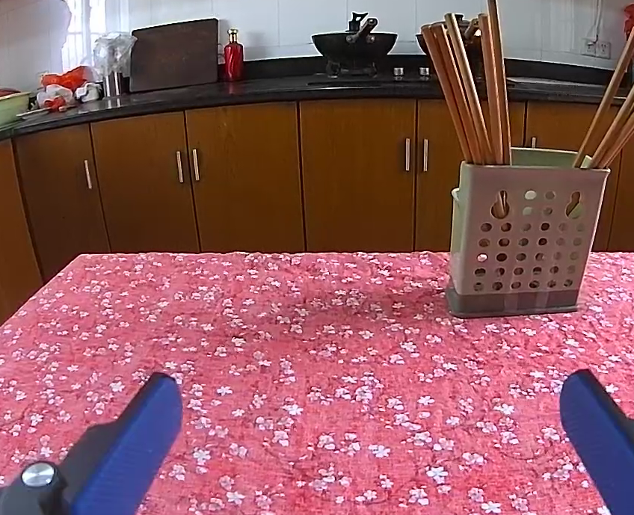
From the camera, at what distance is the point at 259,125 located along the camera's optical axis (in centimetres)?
144.8

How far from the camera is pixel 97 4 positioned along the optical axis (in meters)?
1.802

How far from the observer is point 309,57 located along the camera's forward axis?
6.156ft

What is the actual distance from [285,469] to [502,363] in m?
0.188

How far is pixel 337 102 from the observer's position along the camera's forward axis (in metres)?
1.410

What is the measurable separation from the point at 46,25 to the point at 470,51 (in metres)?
2.042

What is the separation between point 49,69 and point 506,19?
7.344ft

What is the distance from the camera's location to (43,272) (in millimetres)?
1730

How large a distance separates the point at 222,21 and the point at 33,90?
1.096 metres

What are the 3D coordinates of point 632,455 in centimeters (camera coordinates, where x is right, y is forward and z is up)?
(5.9, 6.7, -3.9)

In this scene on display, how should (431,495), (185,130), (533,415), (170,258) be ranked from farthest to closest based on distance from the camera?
(185,130)
(170,258)
(533,415)
(431,495)

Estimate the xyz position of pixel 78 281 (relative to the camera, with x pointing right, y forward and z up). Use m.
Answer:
(-0.293, 0.508, -0.030)

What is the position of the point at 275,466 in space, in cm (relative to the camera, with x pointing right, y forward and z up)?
(-2.8, 26.3, -12.8)

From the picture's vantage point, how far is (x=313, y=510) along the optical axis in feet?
0.759

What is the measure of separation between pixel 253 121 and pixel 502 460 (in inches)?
53.67

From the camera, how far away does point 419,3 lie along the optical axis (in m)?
1.753

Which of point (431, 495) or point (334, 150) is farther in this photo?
point (334, 150)

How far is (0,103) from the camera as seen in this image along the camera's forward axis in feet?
5.490

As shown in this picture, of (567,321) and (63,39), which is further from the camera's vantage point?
(63,39)

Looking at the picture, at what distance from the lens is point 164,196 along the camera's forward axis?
5.127ft

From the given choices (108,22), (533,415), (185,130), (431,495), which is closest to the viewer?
(431,495)

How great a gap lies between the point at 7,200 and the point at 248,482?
1.741m
